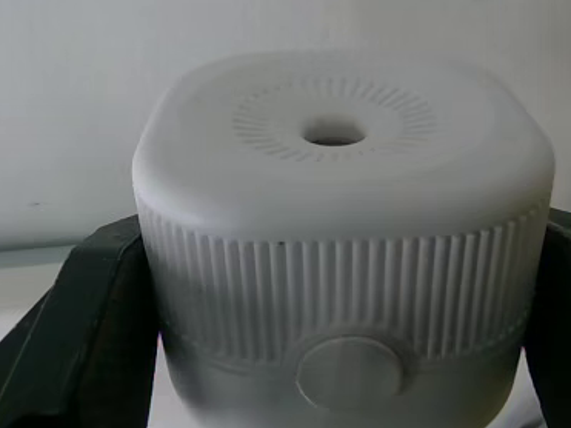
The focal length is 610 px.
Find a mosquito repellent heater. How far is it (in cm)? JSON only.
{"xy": [342, 237], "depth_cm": 6.7}
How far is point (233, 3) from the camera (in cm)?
17.8
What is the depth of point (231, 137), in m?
0.080
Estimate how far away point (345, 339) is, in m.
0.072
